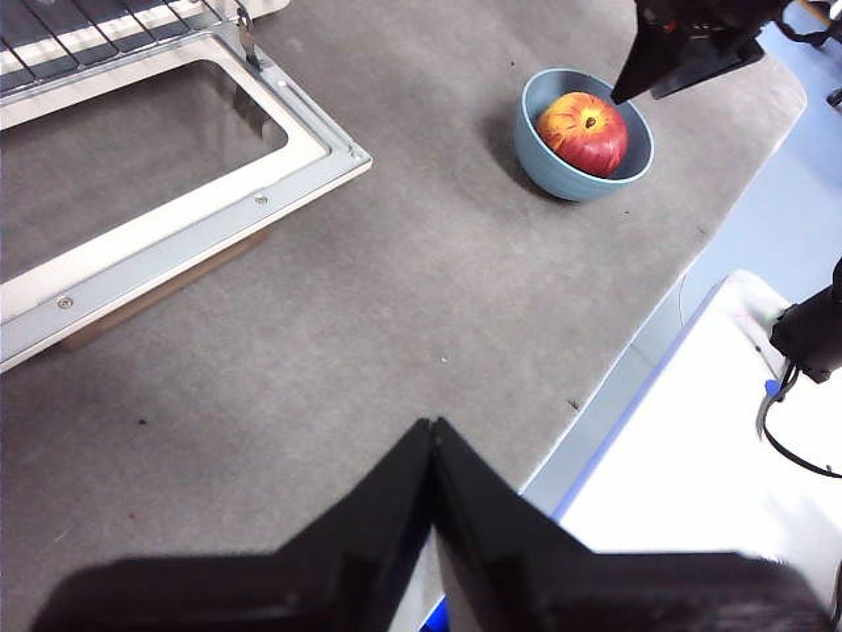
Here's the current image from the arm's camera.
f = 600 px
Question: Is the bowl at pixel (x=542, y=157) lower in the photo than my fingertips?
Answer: No.

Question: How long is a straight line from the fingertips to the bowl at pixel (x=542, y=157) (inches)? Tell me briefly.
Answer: Distance from the fingertips to the bowl: 14.9 inches.

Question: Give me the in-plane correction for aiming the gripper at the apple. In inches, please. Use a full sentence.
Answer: To point right at the apple, I need to shift 4.6 inches right and 1.7 inches up.

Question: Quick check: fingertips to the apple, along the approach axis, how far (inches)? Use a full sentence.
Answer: The forward offset of the apple from the gripper's fingertips along the tool axis is 15.1 inches.

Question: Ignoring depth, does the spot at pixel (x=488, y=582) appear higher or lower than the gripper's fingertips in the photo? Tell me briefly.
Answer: The spot at pixel (x=488, y=582) is lower in the photo.

